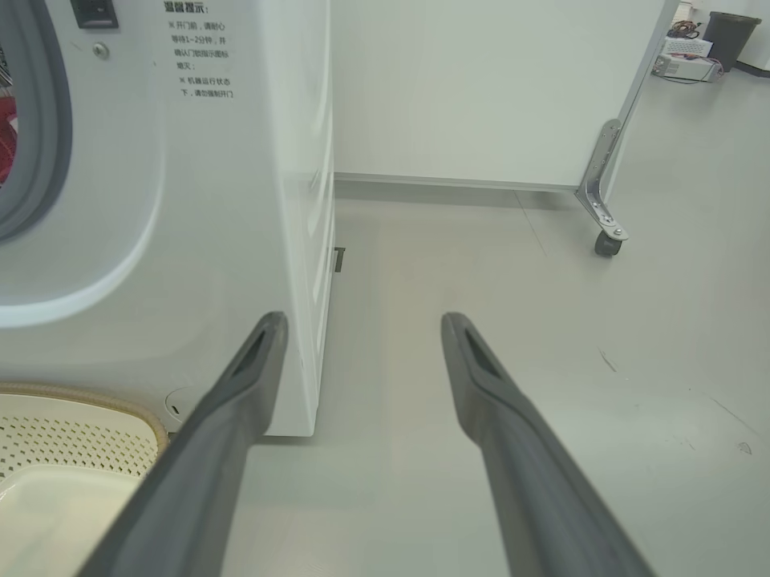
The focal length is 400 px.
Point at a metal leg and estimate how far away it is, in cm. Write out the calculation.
Position in the image: (589, 193)
Endpoints: (597, 139), (604, 255)
Size in pixels = √((604 - 597)² + (255 - 139)²) = 116 px
Real size ≈ 24.1 cm
Distance = focal length · real size / size in pixels = 400 · 24.1 / 116 = 83.1 cm
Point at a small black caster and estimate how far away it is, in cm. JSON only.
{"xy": [607, 245], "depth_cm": 78.1}
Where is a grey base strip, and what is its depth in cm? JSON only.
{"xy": [750, 69], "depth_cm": 210.8}
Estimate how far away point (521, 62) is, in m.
0.701
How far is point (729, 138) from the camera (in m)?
1.327
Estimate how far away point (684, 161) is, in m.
1.164
